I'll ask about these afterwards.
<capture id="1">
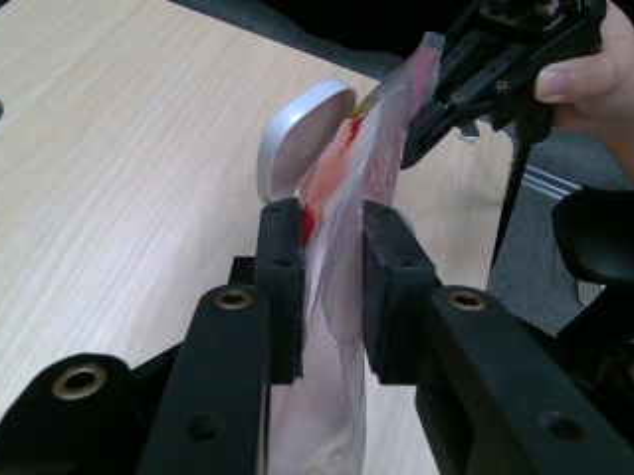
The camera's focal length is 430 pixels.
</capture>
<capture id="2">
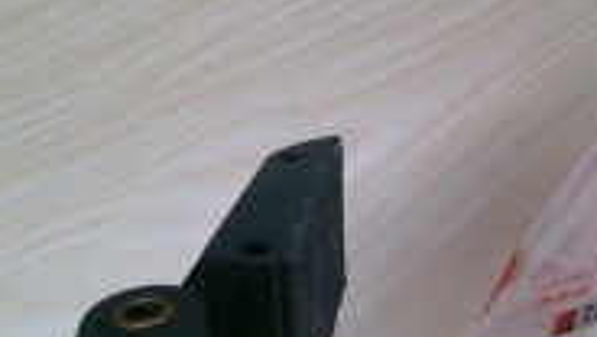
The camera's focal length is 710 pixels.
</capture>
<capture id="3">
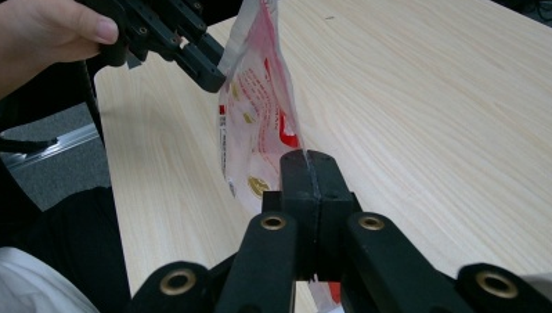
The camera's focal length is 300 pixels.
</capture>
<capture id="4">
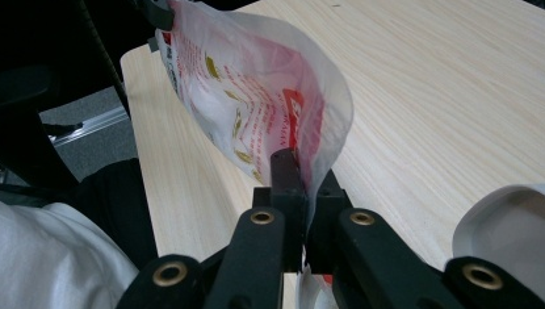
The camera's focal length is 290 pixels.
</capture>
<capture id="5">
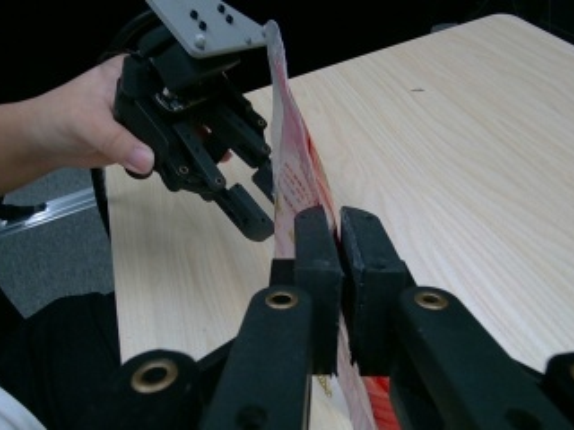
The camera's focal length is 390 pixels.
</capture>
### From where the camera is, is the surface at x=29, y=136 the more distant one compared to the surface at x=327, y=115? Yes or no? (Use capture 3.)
Yes.

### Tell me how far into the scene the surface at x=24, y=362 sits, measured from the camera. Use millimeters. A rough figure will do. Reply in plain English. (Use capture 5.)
The surface at x=24, y=362 sits 372 mm from the camera.

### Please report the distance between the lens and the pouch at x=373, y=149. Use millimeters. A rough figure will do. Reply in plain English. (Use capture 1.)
The distance between the lens and the pouch at x=373, y=149 is 112 mm.

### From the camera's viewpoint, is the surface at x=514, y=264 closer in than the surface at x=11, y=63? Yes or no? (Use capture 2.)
Yes.

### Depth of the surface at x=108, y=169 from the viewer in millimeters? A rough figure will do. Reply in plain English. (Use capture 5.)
The range from the camera to the surface at x=108, y=169 is 455 mm.

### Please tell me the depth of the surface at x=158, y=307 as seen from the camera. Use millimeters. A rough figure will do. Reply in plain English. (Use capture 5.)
Measured from the camera, the surface at x=158, y=307 is 326 mm away.

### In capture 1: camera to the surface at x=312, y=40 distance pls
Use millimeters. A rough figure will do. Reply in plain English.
The surface at x=312, y=40 sits 1339 mm from the camera.

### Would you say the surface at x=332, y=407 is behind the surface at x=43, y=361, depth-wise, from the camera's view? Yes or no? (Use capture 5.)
No.

